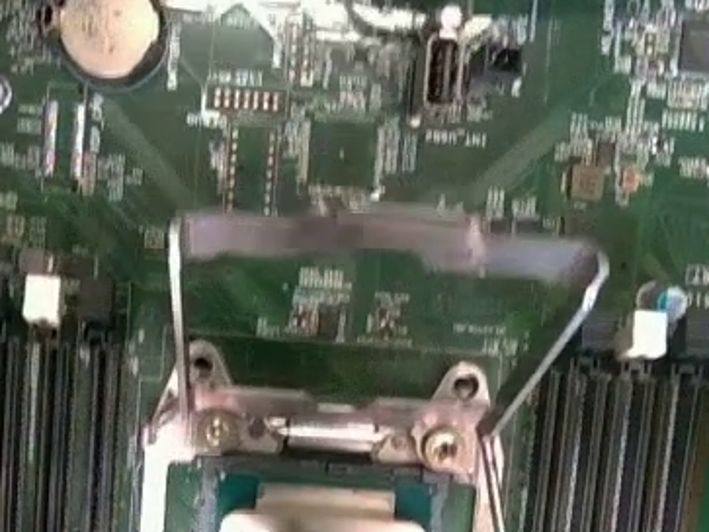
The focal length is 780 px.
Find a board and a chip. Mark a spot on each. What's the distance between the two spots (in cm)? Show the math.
Board: pixel (635, 139), depth ≈ 16.2 cm
Chip: pixel (706, 47), depth ≈ 16.1 cm
Difference in the image plane ≈ 2.4 cm
Depth difference = 16.2 − 16.1 = 0.1 cm
Straight-line distance = √(difference in the image plane² + depth difference²) = √(2.4² + 0.1²) = 2.4 cm
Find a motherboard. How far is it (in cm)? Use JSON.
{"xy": [166, 55], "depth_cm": 15.9}
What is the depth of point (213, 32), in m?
0.159
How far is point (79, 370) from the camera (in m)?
0.161
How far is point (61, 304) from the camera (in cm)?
14.6
